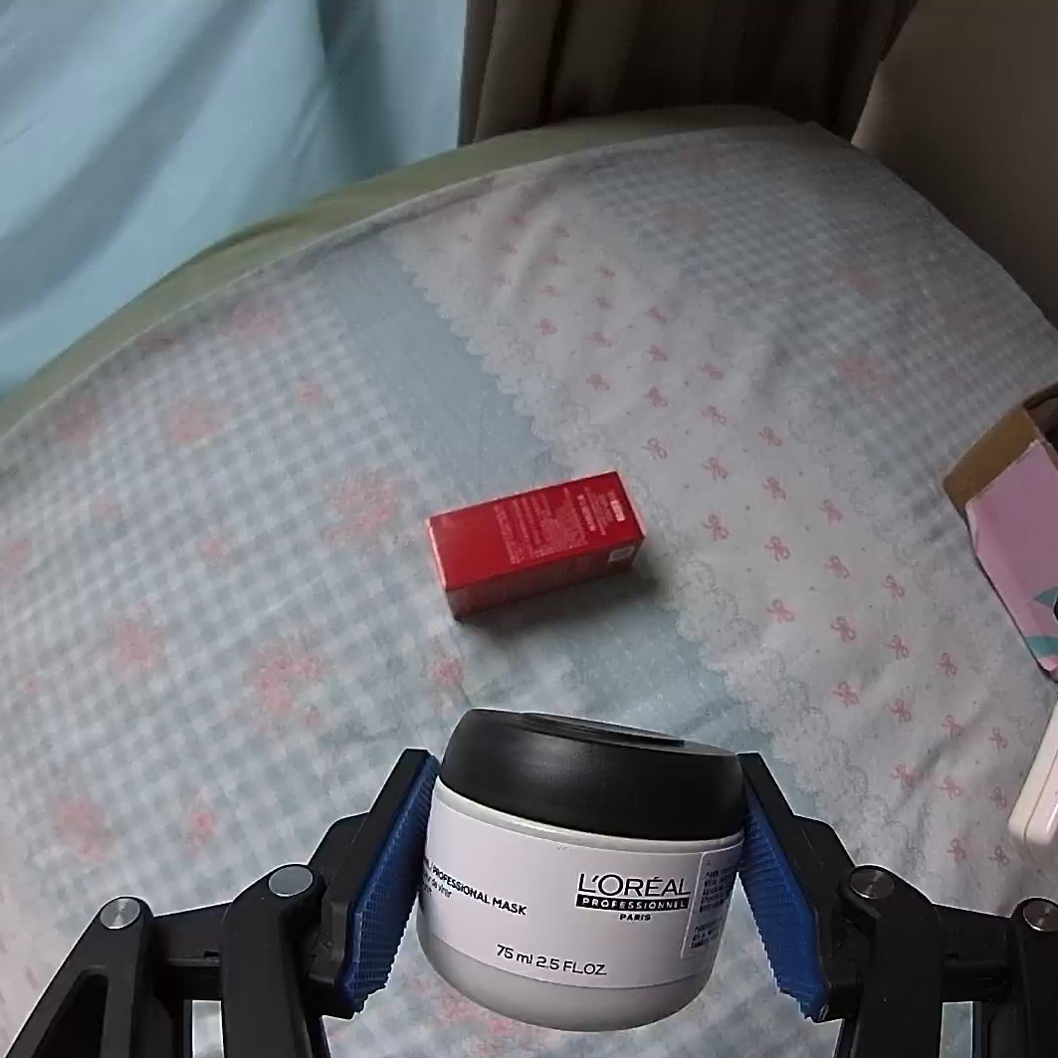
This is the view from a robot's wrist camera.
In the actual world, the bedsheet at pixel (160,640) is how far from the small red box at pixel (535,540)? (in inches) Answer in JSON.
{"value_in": 9.2}

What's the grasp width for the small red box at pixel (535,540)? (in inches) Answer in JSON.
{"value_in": 2.0}

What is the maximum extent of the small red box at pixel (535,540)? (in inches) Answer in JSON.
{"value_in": 4.0}

